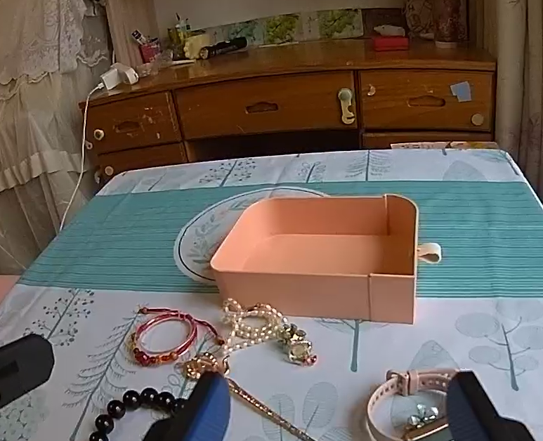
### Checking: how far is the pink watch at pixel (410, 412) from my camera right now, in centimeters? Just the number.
25.7

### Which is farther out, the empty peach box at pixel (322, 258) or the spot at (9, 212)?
spot at (9, 212)

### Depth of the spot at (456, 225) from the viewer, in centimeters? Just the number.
43.7

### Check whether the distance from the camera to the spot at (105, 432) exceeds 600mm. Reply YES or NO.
NO

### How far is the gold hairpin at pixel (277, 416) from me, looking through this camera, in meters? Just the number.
0.274

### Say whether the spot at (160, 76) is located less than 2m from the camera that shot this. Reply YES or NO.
YES

